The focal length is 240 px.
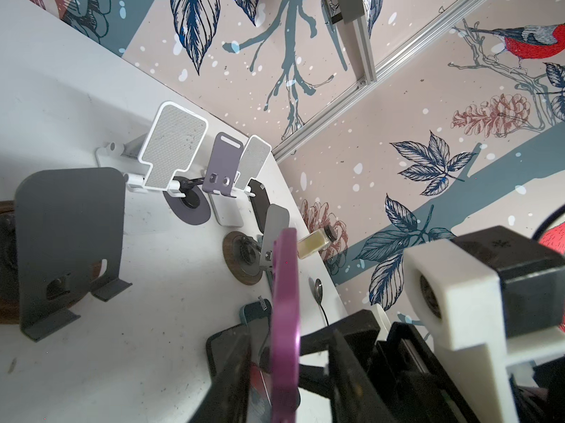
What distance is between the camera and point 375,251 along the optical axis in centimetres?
74.9

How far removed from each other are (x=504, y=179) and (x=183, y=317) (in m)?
0.79

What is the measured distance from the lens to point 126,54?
0.45m

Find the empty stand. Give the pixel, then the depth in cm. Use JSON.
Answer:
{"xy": [68, 234], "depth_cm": 16.6}

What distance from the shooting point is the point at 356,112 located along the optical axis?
2.682 ft

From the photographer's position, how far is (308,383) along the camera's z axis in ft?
0.53

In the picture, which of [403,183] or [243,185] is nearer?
[243,185]

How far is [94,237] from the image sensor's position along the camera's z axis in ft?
0.60

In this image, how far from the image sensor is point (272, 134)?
85.8 cm

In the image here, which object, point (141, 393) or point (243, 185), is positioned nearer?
point (141, 393)

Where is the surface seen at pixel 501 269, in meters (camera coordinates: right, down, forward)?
(0.078, 0.019, 0.082)

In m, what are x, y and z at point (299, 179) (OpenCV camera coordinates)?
(0.067, -0.115, 0.906)

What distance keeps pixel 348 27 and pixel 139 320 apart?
2.345 ft

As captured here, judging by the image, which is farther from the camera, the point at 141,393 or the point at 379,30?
the point at 379,30

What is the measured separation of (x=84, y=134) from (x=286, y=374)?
0.35 metres

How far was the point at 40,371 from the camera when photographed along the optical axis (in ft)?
0.56

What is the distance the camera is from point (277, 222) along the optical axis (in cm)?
39.2

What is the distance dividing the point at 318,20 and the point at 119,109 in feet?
1.62
